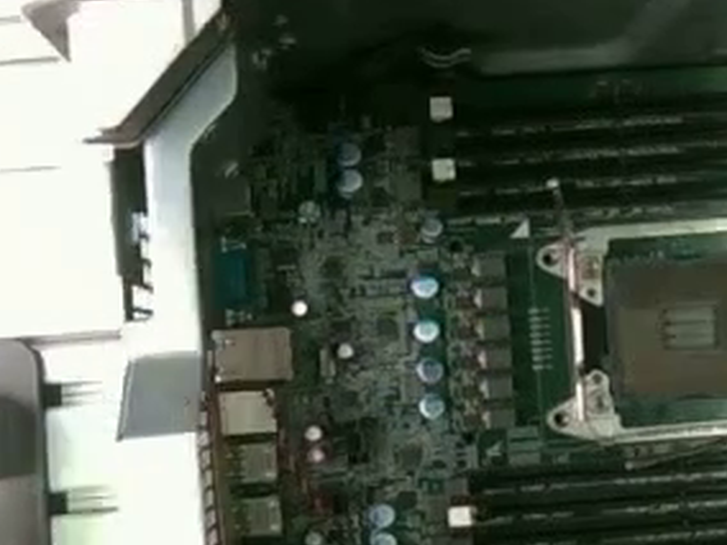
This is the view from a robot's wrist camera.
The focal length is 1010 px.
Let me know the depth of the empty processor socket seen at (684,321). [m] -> 0.351 m
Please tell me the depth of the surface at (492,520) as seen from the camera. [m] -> 0.342 m
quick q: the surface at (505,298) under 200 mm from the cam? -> no
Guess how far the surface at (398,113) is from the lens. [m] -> 0.359 m
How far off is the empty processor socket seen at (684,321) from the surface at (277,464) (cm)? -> 15.0 cm
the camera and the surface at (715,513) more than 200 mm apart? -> yes
